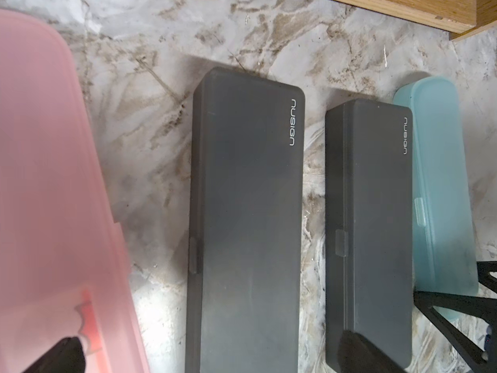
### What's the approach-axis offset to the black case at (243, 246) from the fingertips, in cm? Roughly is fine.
6

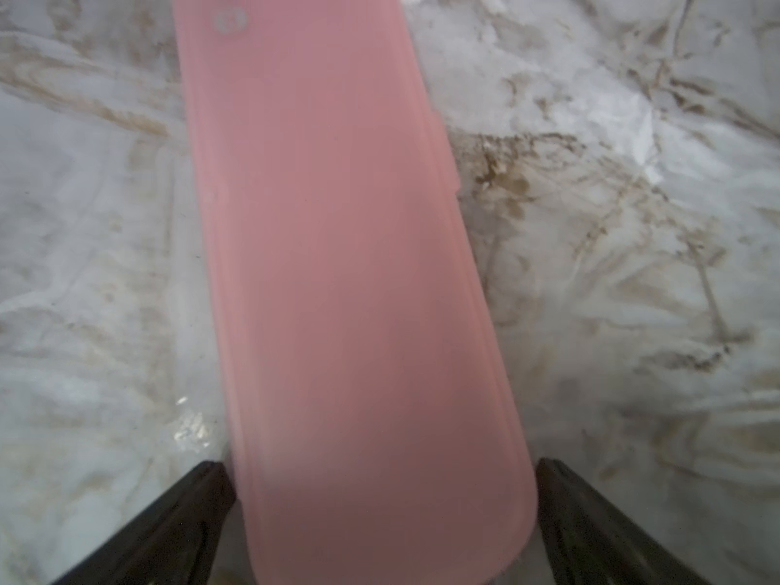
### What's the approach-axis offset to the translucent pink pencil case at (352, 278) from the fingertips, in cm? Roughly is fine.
4

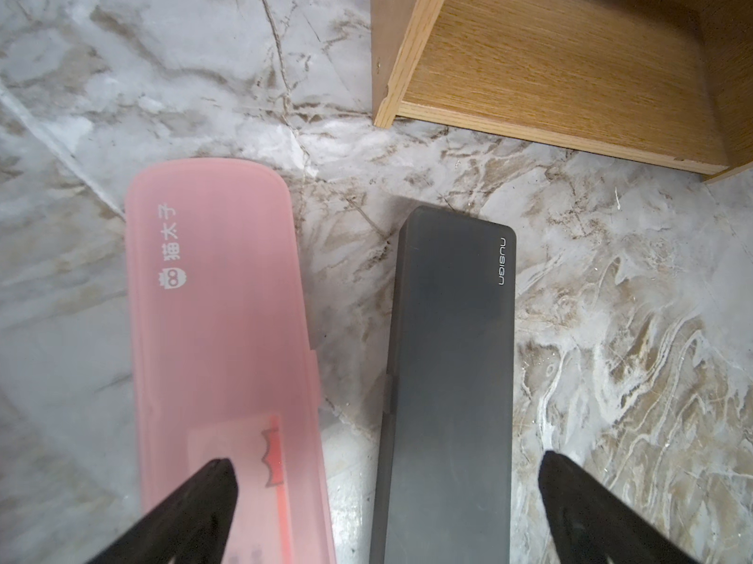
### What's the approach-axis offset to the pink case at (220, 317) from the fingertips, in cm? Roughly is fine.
6

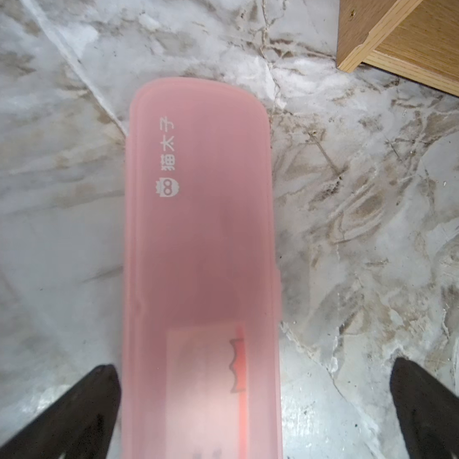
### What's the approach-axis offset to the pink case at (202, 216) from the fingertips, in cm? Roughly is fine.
6

